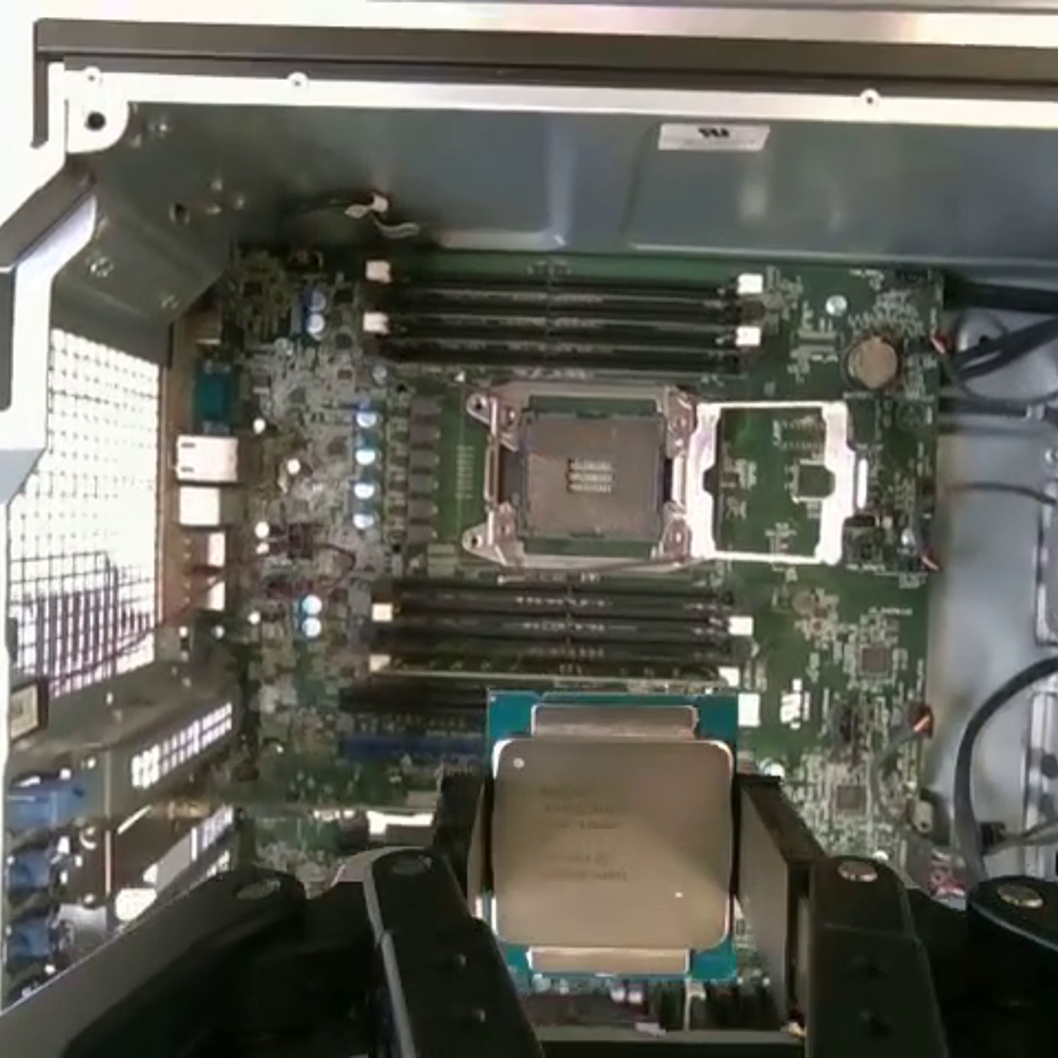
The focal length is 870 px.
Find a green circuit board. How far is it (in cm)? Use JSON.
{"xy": [829, 633], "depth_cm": 36.4}
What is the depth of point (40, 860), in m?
0.249
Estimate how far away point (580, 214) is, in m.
0.317
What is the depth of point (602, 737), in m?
0.156
